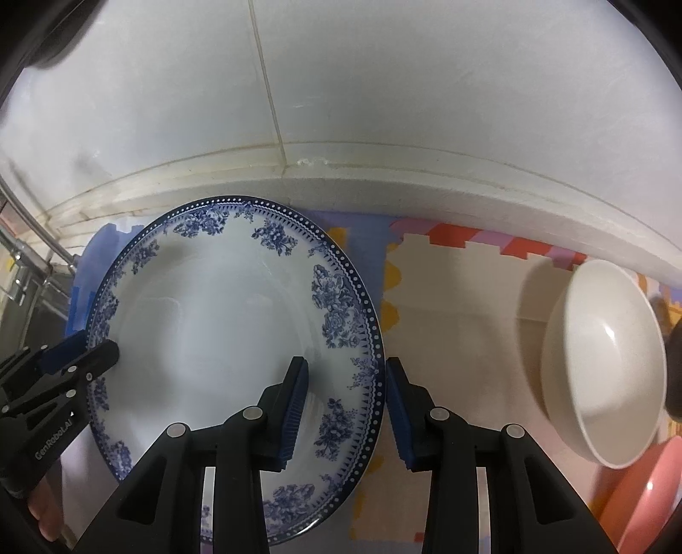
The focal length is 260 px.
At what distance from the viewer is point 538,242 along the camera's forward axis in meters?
0.174

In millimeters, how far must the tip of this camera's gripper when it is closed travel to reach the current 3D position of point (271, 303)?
53

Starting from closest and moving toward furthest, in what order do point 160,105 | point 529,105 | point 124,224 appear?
1. point 529,105
2. point 160,105
3. point 124,224

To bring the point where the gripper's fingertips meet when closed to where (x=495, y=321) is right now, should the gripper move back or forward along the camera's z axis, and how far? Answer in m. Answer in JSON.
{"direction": "forward", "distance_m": 0.026}

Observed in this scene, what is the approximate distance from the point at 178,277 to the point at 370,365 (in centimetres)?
13.5

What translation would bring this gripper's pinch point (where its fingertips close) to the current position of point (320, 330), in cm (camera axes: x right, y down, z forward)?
(-1.3, -1.8, 0.1)

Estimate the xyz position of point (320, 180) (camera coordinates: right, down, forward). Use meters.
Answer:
(-0.018, -0.082, 0.179)

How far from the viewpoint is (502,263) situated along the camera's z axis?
0.170 metres

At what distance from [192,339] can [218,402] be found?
0.042 meters

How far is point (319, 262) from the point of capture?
0.441 ft

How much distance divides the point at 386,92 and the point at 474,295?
0.470 feet

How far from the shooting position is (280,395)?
90 millimetres

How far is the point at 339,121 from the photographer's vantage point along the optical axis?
0.481 feet

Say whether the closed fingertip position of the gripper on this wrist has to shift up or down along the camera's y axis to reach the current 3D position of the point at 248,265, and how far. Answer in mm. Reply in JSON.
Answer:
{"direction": "up", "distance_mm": 53}

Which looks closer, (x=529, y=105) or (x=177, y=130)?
(x=529, y=105)

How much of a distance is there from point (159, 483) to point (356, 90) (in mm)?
202

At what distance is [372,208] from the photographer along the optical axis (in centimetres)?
19.1

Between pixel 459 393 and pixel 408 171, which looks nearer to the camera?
pixel 459 393

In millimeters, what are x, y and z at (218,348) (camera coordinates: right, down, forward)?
(-74, 32, 139)

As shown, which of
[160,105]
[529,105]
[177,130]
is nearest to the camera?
[529,105]

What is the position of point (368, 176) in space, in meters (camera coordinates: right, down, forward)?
(0.017, -0.083, 0.173)

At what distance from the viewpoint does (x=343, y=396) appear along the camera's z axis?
0.384ft

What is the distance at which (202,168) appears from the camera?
0.603 ft

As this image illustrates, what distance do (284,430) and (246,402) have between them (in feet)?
0.215

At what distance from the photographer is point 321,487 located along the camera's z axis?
10.0 centimetres

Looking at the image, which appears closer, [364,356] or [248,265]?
[364,356]

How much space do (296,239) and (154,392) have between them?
135 millimetres
